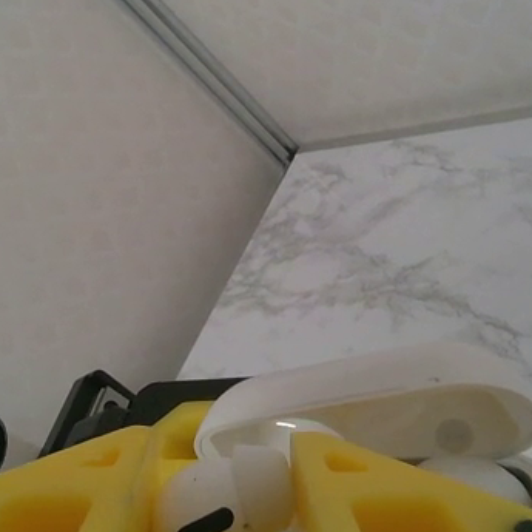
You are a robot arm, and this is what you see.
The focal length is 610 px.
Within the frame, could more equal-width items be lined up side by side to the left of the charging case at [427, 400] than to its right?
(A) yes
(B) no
A
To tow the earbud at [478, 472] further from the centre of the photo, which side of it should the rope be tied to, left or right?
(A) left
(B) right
B
